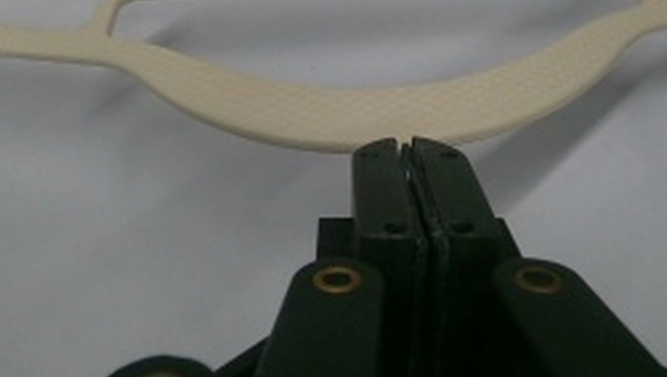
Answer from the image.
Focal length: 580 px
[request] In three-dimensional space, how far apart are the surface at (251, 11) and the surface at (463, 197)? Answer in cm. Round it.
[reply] 13
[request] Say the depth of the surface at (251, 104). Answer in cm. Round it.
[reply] 11
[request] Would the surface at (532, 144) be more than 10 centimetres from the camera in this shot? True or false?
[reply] True
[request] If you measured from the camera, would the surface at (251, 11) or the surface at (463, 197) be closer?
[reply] surface at (463, 197)
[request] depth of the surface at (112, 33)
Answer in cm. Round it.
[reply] 18
